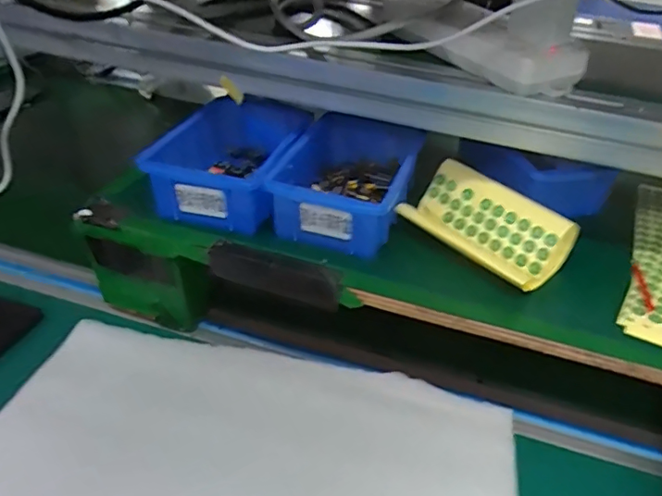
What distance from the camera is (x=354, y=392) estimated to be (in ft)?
1.462

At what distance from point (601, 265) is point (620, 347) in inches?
3.15

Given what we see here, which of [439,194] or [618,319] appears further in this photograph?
[439,194]

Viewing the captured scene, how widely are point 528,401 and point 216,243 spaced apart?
0.941 ft

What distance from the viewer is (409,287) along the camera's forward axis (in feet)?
1.324

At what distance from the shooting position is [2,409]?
1.392 feet

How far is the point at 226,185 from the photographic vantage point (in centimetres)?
42.2

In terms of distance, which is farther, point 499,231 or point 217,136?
point 217,136

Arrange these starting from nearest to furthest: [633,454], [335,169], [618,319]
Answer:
[618,319] → [633,454] → [335,169]

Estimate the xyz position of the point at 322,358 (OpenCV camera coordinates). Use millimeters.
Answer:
(-7, 96, 483)

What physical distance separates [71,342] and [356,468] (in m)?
0.259

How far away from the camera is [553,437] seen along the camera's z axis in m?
0.424

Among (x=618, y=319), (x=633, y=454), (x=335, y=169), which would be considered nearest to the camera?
(x=618, y=319)

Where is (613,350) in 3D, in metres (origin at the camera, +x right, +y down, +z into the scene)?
(0.193, 0.070, 0.363)

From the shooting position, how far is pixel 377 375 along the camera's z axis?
1.510ft

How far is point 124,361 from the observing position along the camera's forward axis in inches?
18.44

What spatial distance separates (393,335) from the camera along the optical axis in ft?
1.582

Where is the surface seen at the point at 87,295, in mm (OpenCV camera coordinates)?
(-231, 45, 547)

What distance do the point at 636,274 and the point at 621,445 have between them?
0.136 m

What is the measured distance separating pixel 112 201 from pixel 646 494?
0.492m

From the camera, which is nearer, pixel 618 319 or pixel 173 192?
pixel 618 319

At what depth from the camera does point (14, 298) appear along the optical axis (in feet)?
1.783

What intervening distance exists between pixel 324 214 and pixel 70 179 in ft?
1.371
